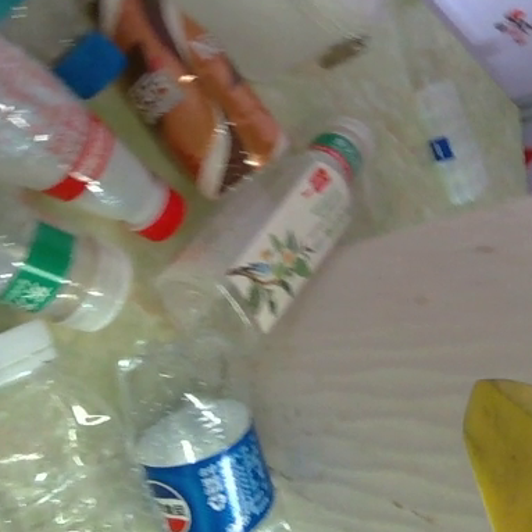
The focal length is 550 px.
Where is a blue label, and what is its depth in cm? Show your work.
Location: (221, 493)
Edge pixels: (164, 513), (267, 473)
Span in the image = √((267 - 164)² + (513 - 473)²) = 110 px
True span ≈ 5.0 cm
Depth = focal length · true span / span in the image = 550 · 5.0 / 110 = 25.0 cm
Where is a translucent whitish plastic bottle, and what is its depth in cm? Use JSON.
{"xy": [57, 471], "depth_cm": 24.4}
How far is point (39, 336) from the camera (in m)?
0.222
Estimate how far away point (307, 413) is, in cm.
26.4
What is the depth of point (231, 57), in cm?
36.3
